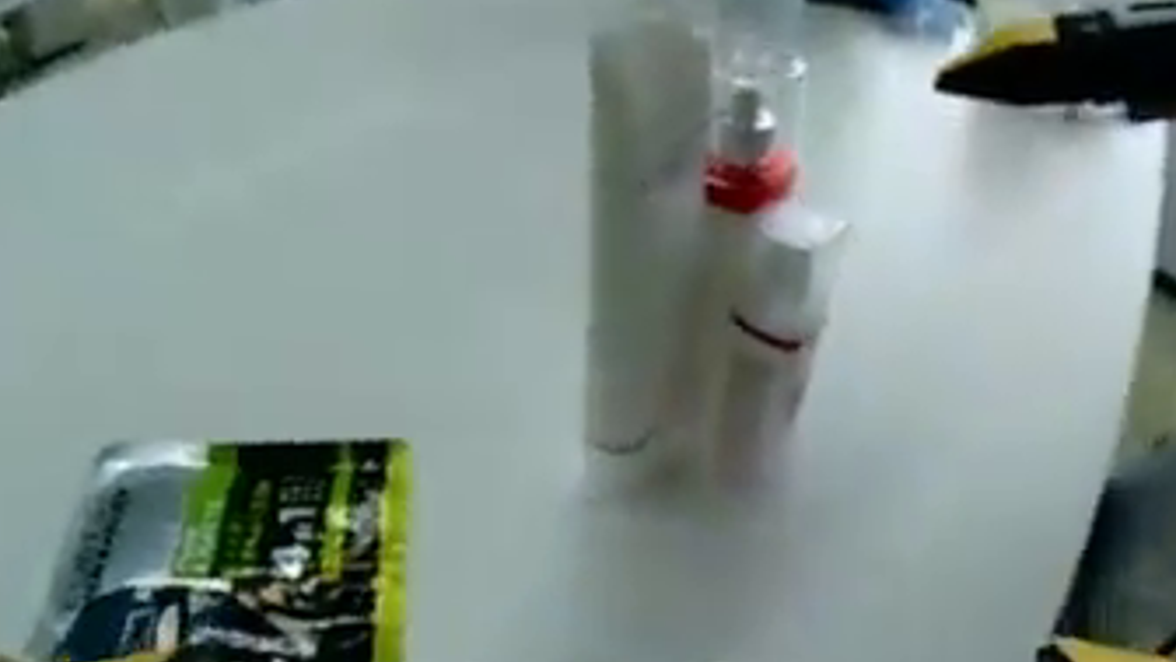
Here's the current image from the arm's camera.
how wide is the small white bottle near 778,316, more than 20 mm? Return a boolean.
true
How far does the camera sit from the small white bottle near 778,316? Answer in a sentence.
I'd say 251 mm.
